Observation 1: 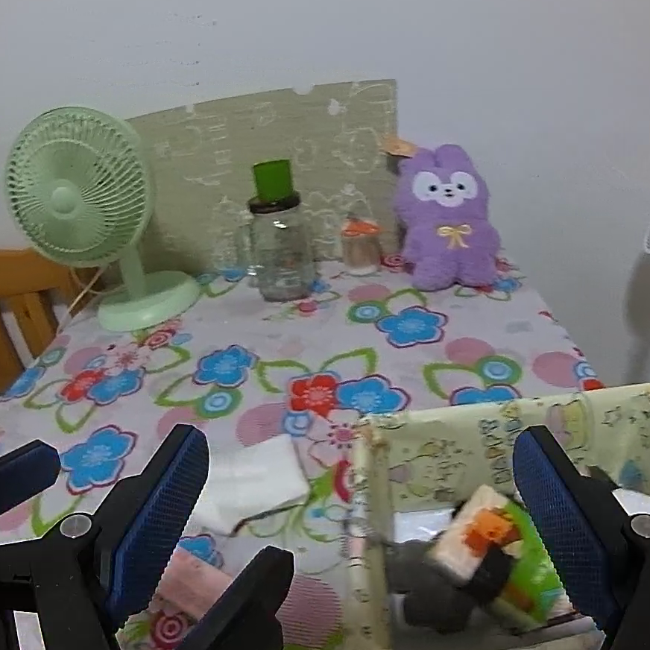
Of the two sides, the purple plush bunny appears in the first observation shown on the right.
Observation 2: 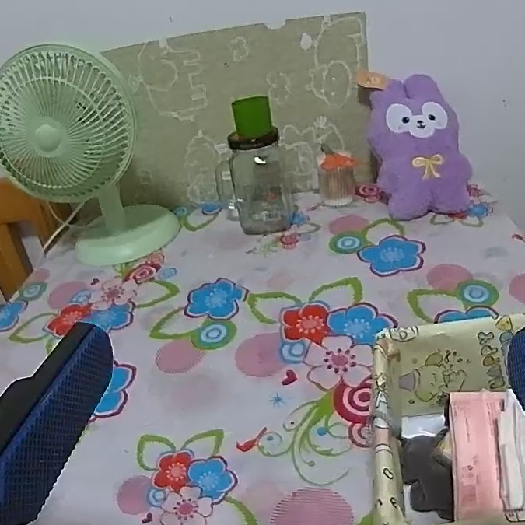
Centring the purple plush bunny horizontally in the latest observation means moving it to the left.
